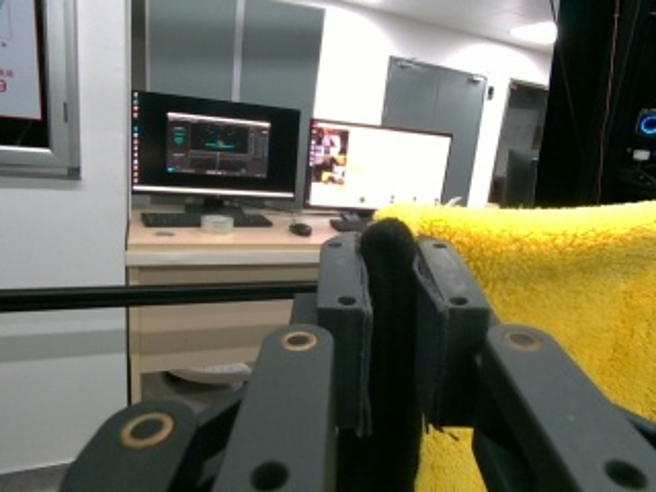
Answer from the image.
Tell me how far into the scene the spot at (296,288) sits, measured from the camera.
1.119 m or so.
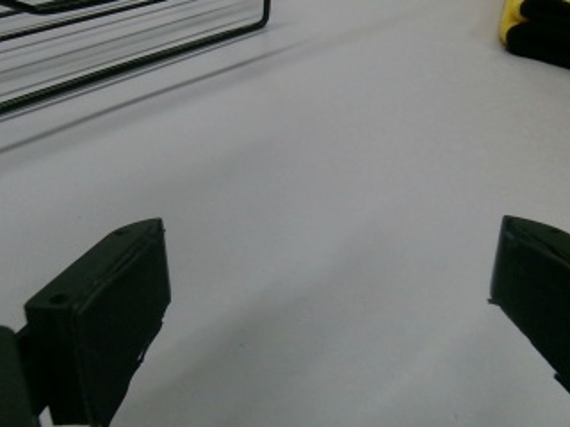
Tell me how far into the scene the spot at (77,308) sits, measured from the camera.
0.061 m or so.
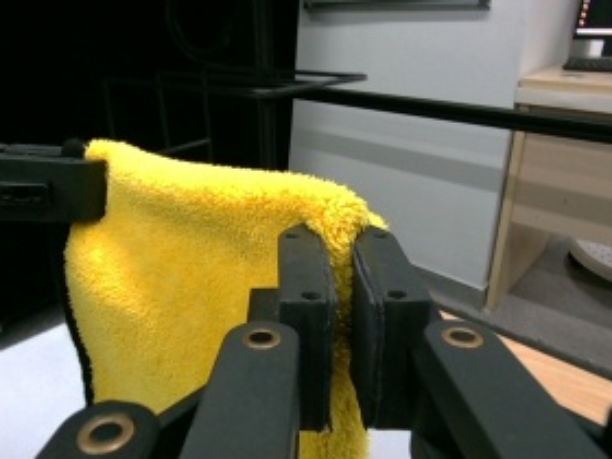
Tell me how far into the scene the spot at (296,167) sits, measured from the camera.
1.922 m or so.
